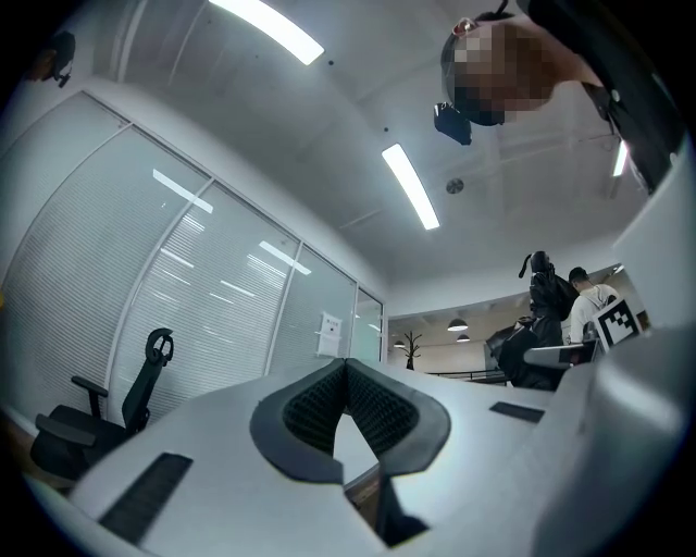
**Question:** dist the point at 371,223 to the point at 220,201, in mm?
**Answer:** Roughly 2265 mm in a straight line.

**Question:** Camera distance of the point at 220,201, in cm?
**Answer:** Looks like 111.6 cm.

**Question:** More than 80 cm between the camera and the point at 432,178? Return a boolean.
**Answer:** true

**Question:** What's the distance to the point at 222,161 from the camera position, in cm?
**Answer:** It's 113.9 cm away.

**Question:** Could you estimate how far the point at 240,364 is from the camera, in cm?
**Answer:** About 100.3 cm.

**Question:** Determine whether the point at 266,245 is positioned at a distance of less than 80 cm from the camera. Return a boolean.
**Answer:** false

